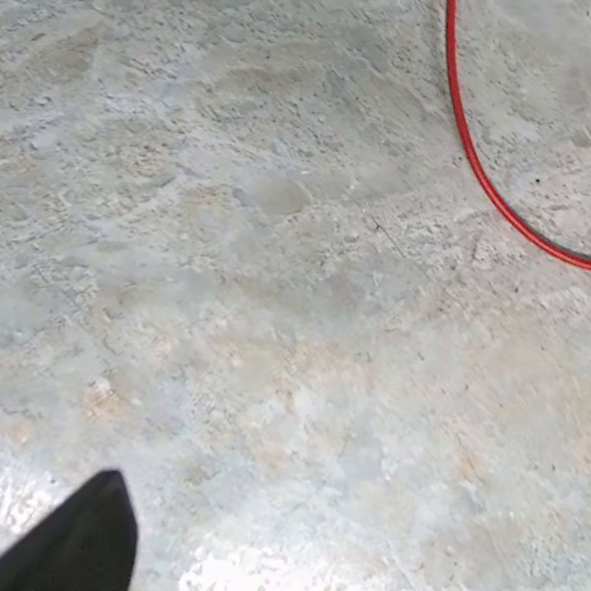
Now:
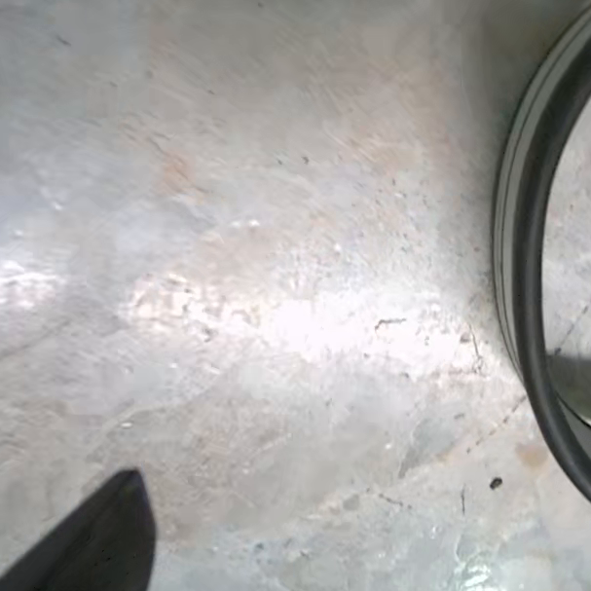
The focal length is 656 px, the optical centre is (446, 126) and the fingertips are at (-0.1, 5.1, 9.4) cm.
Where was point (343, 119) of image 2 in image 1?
[582, 439]
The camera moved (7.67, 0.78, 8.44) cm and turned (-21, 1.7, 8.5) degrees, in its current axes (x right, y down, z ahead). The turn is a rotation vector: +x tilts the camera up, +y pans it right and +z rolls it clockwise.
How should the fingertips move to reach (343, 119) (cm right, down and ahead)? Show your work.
Match in image 1: (582, 439)
Lens distortion: small
Corrected for the turn = (582, 439) rotated by (21, -1.7, -8.5) degrees = (574, 158)
Shift in x = 574 - 343 = 231 px
Pixels from centre = 574 - 446 = 128 px
Depth = (focal length * move right - pixels from centre * move ahead) / shift = (656 * 7.67 - 128 * 8.44) / 231 = (5031.52 - 1080.32) / 231 = 3951.2 / 231 = 17.1 cm
Right of the camera = (x - centre x) * depth / focal length = (343 - 446) * 17.1 / 656 = -2.7 cm
Down from the camera = (y - centre y) * depth / focal length = (119 - 126) * 17.1 / 656 = -0.2 cm
Offset = (right, down, depth) - fingertips = (-2.7, -0.2, 17.1) - (-0.1, 5.1, 9.4) = (-2.6, -5.3, 7.7) cm
Between the fingers? no
